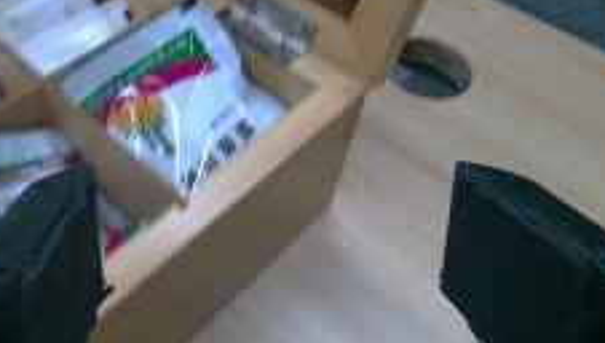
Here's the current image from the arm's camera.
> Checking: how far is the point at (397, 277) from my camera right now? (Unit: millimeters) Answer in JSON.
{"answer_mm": 250}
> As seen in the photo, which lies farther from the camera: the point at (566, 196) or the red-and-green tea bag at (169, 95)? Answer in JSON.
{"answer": "point at (566, 196)"}
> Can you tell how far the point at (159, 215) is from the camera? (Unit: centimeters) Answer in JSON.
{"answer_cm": 16.5}
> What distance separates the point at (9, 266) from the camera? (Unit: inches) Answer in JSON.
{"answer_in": 2.5}
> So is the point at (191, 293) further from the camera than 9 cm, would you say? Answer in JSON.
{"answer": true}
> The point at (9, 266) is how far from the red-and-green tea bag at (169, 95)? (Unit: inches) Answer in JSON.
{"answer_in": 6.2}
